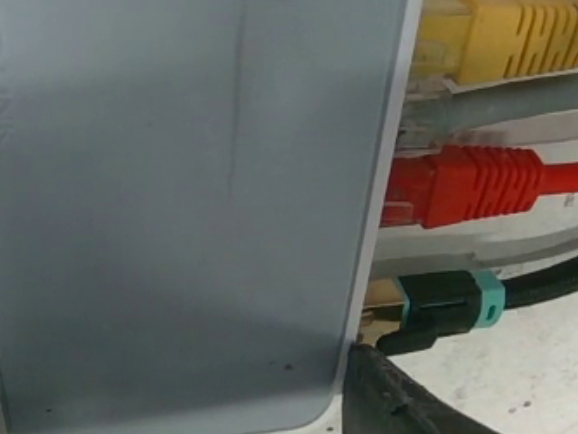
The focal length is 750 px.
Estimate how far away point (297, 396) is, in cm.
14.7
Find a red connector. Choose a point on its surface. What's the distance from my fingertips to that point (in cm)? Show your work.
Where the fingertips would meet: pixel (164, 357), depth: about 14.9 cm
Red connector: pixel (457, 184), depth: about 13.2 cm
Forward = object depth - fingertip depth = 13.2 - 14.9 = -1.7 cm
Right of the fingertips: about 5.2 cm
Down from the fingertips: about -3.2 cm
Straight-line distance = sqrt(forward^2 + right^2 + down^2) = sqrt((-1.7)^2 + 5.2^2 + (-3.2)^2) = 6.3 cm
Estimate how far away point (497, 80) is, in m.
0.121
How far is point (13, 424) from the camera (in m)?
0.139
